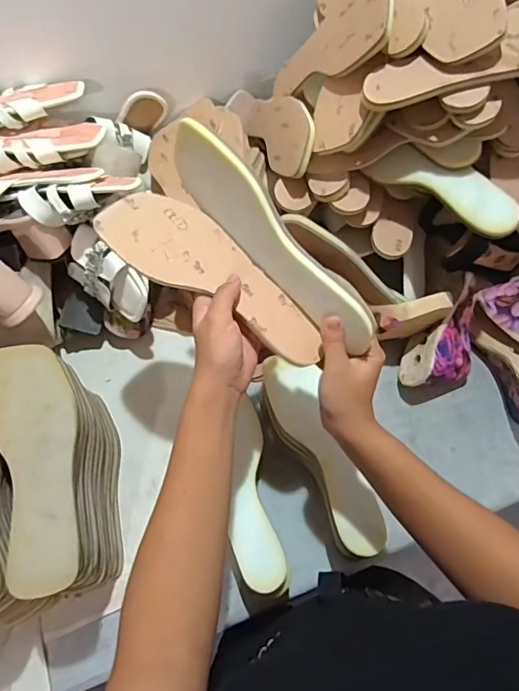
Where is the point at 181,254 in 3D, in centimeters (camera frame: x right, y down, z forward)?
(-7.0, -8.2, 42.7)

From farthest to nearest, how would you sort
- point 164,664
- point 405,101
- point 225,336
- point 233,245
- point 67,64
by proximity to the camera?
1. point 67,64
2. point 405,101
3. point 233,245
4. point 225,336
5. point 164,664

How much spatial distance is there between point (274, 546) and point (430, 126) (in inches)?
19.47

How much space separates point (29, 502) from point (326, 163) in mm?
489

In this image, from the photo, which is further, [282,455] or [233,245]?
[282,455]

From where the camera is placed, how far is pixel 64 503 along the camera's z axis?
0.434 metres

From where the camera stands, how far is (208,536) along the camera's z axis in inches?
14.62

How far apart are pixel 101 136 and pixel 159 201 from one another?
24.6 cm

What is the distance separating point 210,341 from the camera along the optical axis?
1.292 ft

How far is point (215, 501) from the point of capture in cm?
38.3

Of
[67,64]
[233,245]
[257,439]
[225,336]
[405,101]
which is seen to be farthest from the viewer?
[67,64]

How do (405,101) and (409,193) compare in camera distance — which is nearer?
(405,101)

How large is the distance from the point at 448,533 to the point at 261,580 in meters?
0.207

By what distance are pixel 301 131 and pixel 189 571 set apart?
0.488m

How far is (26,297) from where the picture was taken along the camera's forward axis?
54.0 cm

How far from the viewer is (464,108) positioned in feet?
1.556

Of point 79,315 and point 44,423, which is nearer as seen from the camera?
point 44,423

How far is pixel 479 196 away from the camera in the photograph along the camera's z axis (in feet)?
1.713

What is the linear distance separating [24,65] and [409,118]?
0.500 m

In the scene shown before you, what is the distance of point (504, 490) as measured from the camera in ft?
1.945

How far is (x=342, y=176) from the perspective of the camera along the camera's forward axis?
1.886ft

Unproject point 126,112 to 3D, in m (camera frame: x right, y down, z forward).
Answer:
(-0.193, -0.342, 0.702)

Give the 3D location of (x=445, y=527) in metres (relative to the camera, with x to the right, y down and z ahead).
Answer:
(0.152, 0.149, 0.375)
